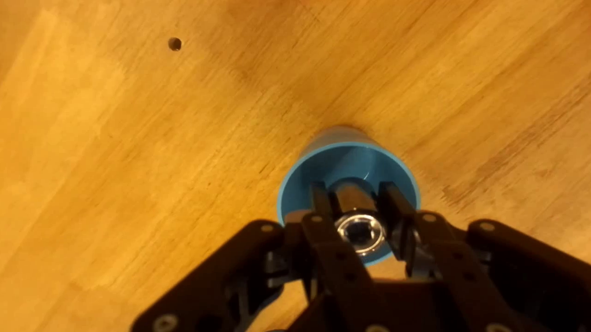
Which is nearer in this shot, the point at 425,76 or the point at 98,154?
the point at 425,76

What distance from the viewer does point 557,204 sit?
26.3 cm

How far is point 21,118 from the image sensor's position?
270 millimetres

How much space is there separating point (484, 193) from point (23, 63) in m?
0.364

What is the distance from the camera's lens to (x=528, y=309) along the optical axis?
0.347 ft

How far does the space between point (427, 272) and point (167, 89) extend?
221 mm

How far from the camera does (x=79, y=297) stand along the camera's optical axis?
330 mm

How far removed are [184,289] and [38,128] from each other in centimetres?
26.2

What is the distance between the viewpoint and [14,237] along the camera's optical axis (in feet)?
1.020

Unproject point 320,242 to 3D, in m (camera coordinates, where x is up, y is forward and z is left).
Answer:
(-0.024, 0.107, -0.007)

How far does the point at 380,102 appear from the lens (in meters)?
0.245

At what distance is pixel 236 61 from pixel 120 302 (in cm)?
25.9

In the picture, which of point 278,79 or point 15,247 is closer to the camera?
point 278,79

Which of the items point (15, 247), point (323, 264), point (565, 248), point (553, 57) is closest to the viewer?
point (323, 264)

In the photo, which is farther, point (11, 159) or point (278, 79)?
point (11, 159)

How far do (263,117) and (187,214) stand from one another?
0.109 metres

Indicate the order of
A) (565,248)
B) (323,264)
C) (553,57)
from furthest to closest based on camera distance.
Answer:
(565,248), (553,57), (323,264)

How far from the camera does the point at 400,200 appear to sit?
0.147 meters

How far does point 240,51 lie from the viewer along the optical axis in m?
0.240

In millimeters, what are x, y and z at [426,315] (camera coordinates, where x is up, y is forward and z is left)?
(-36, 83, -32)

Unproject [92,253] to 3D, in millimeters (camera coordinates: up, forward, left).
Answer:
(-79, 311, 188)

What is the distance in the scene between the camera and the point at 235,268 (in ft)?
0.320

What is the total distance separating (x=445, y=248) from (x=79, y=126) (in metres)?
0.280
